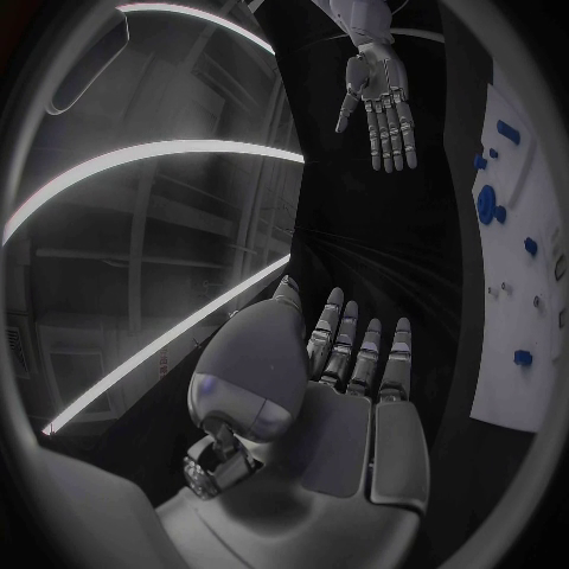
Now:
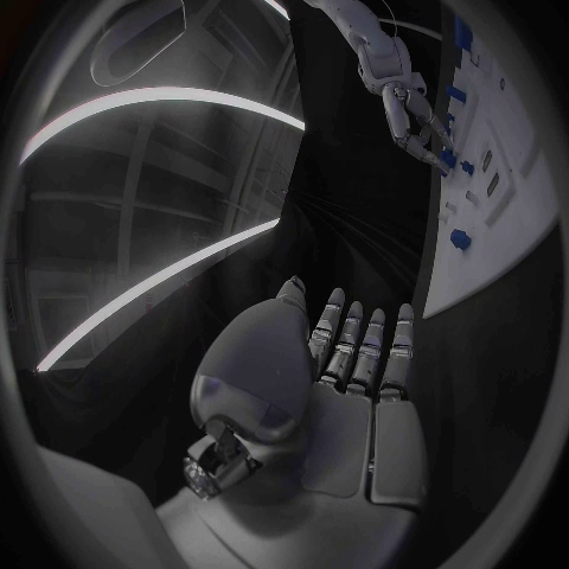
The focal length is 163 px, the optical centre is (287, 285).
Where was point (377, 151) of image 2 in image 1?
[381, 172]
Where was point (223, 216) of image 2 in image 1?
[232, 260]
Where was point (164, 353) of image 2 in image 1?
[181, 427]
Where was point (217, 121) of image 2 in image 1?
[216, 167]
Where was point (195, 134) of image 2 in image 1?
[195, 183]
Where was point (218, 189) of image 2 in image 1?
[224, 234]
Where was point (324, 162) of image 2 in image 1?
[328, 195]
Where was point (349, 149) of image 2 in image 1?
[352, 177]
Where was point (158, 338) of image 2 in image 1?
[174, 410]
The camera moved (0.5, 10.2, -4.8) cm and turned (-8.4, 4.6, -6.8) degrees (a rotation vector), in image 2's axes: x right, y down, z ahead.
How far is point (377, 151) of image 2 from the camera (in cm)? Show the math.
Match in image 1: (381, 172)
Lens distortion: too large to triangulate
Depth by eye ≈ 95.9 cm
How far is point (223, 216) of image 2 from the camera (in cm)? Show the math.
Match in image 1: (232, 260)
Lens distortion: too large to triangulate
Depth by eye ≈ 234.3 cm
